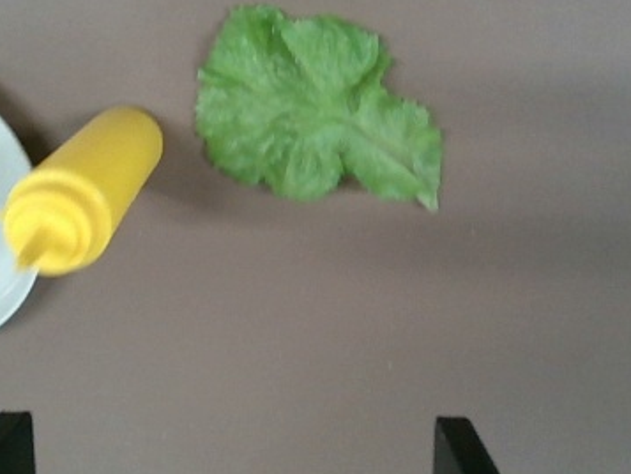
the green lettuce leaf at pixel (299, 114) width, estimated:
13.9 cm.
